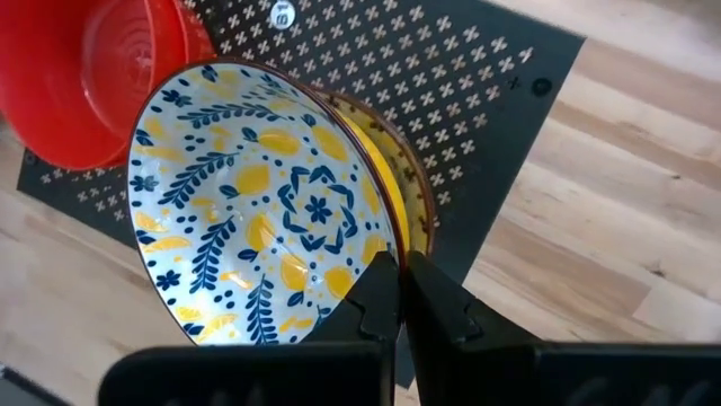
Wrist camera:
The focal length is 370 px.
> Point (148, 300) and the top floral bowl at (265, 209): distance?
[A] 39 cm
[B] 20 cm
[A] 39 cm
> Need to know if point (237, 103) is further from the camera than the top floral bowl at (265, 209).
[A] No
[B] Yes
[A] No
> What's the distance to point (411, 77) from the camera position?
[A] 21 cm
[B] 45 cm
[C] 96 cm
[A] 21 cm
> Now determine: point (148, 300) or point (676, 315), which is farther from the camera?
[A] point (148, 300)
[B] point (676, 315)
[A] point (148, 300)
